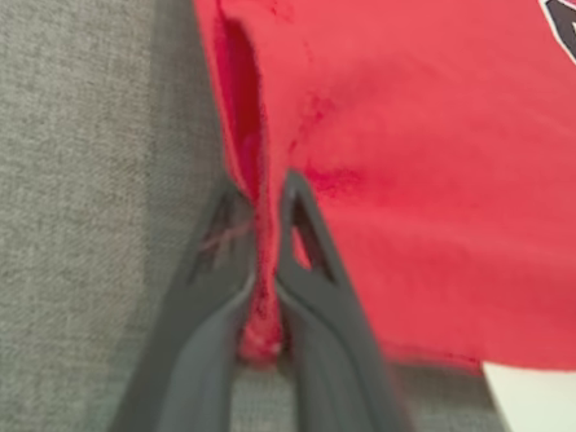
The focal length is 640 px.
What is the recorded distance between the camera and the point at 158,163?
0.437ft

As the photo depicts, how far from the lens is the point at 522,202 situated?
172mm

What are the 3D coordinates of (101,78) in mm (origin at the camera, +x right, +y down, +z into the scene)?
(-41, -30, 132)

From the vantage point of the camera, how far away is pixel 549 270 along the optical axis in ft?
0.510

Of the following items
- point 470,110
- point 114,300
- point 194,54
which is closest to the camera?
point 114,300

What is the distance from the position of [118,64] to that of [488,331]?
0.100 metres

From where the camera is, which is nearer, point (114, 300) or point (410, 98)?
point (114, 300)

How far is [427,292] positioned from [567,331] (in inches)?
1.58

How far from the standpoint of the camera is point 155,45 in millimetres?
142

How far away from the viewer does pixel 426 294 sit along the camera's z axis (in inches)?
5.45

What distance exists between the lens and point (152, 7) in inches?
5.74

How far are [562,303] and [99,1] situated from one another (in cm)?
12.9

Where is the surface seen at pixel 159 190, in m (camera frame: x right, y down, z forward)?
(-0.027, -0.005, 0.131)

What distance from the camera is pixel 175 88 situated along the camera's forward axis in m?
0.141

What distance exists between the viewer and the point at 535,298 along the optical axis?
0.152 metres

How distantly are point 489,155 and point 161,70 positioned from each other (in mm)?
89

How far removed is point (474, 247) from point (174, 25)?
0.087 m

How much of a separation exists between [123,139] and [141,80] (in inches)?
0.61

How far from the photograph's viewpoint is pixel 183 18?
0.489ft

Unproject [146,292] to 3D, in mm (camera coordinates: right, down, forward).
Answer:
(-28, 15, 124)

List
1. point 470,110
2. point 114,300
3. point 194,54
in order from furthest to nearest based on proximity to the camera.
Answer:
point 470,110
point 194,54
point 114,300
